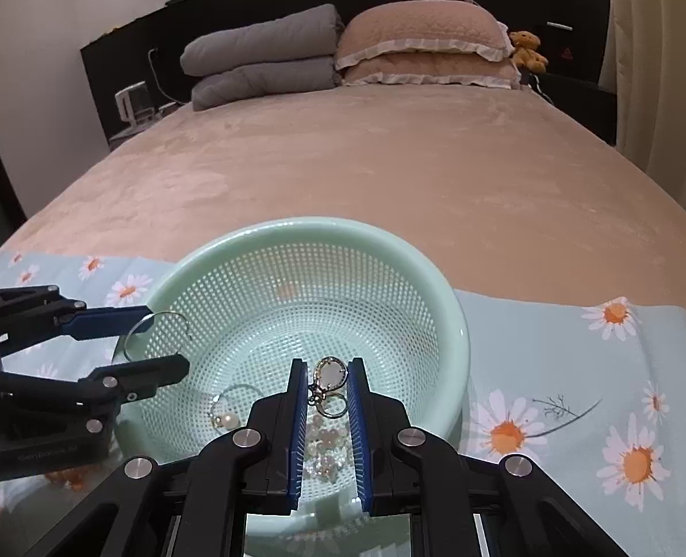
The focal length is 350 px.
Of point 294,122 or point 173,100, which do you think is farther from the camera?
point 173,100

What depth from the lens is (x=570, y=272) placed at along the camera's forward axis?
0.983ft

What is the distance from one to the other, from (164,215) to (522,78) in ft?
4.302

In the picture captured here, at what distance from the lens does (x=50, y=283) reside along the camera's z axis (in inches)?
15.31

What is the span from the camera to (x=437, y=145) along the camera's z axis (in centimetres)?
57.9

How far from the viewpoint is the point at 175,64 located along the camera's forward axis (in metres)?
1.522

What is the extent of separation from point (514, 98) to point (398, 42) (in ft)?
1.561

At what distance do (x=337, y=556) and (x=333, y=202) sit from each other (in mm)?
388

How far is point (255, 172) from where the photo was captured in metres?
0.559

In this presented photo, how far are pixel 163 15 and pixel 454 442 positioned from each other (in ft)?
7.130

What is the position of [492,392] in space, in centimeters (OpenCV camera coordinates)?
(10.4, 7.7, 21.9)

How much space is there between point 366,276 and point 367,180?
0.872ft

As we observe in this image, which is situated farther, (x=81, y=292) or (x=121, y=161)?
(x=121, y=161)

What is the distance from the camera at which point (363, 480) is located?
67 mm

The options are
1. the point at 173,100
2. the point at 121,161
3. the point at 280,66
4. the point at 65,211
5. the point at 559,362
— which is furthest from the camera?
the point at 173,100

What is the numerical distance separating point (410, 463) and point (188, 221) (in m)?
0.456

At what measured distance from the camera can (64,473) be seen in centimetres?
18.0

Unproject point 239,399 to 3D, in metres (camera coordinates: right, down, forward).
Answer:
(-0.075, 0.089, 0.242)

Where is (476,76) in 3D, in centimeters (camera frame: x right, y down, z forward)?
(49.2, -72.5, 106.4)

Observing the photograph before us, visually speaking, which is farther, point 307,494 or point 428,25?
point 428,25

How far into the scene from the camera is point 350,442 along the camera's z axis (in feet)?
0.688

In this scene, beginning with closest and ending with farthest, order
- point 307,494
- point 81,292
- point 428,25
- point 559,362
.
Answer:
point 307,494
point 559,362
point 81,292
point 428,25

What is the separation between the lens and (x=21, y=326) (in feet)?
0.427
